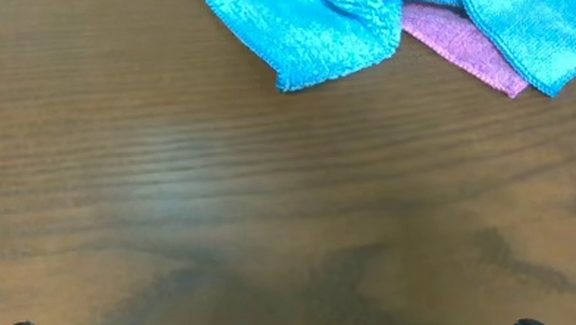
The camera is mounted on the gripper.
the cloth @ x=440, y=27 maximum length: 80 mm.
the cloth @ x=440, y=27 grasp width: 23 mm.
